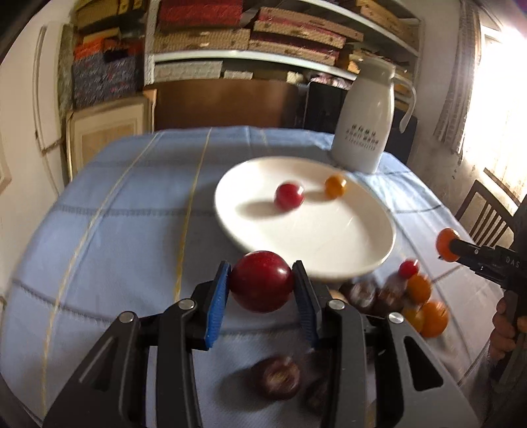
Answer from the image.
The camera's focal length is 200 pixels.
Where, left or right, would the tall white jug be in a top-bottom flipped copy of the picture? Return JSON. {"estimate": "right"}
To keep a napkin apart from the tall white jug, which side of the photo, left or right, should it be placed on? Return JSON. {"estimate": "left"}
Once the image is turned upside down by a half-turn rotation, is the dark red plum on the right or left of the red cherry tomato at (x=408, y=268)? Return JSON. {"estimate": "right"}
